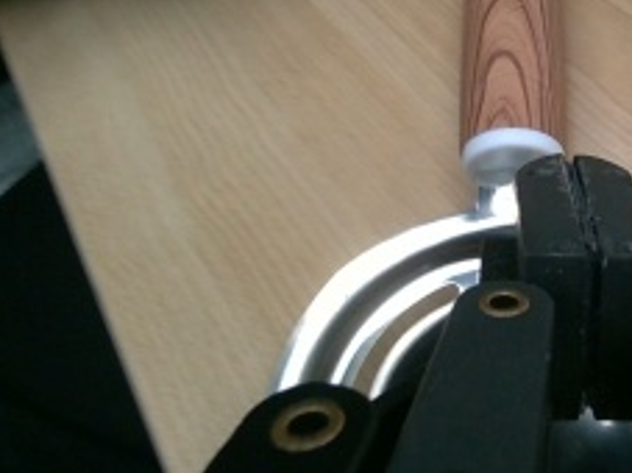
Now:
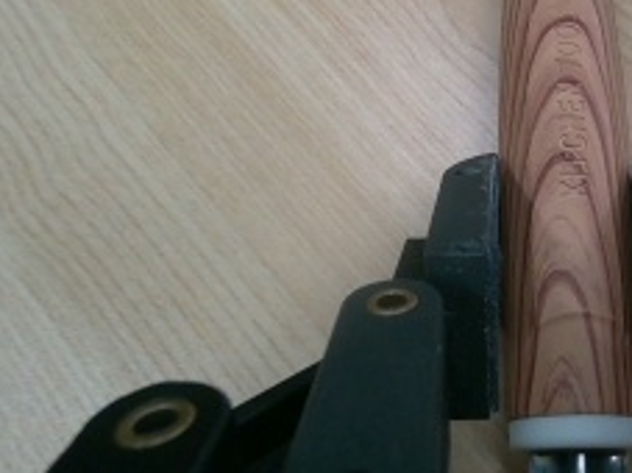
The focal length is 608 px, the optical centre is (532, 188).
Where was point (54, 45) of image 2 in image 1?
[227, 74]
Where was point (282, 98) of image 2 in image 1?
[398, 105]
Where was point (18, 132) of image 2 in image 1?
[197, 136]
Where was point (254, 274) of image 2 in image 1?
[369, 240]
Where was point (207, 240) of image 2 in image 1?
[333, 214]
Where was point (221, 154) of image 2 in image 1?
[347, 148]
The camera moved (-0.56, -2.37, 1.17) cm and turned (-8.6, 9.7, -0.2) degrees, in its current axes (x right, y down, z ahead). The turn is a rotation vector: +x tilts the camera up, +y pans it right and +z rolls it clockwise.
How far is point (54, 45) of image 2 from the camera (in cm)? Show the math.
In image 1: (227, 74)
Lens distortion: too large to triangulate
Depth by eye: about 13.0 cm
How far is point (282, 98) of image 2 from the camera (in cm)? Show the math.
In image 1: (398, 105)
Lens distortion: small
With the camera's turn undone = (398, 105) rotated by (8.6, -9.7, 0.2) degrees = (278, 1)
Shift in y = 1 - 98 = -97 px
Pixels from centre = 1 - 188 = -187 px
Depth = (focal length * move down - pixels from centre * move ahead) / shift = (608 * (-2.37) - (-187) * 1.17) / (-97) = (-1440.96 - (-218.79)) / (-97) = -1222.17 / (-97) = 12.6 cm
